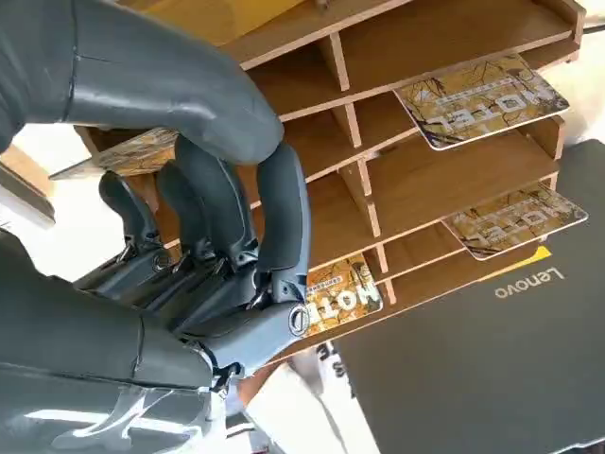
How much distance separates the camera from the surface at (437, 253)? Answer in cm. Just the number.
22.2
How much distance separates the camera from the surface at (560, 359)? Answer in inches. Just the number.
12.6
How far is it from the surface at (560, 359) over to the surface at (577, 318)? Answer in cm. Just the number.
4.1
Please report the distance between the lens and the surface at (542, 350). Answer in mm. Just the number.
326
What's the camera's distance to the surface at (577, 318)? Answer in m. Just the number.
0.338
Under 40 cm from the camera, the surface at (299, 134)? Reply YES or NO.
YES
